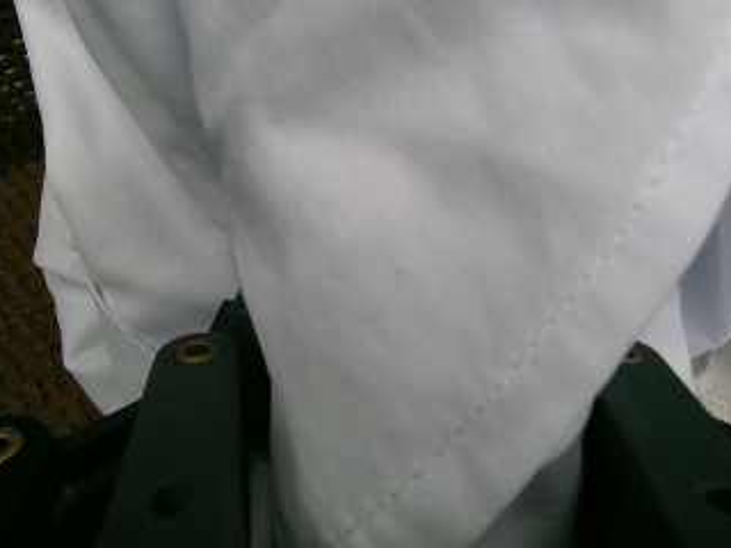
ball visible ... 0
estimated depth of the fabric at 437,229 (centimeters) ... 6
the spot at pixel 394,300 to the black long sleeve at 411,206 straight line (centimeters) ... not in this picture
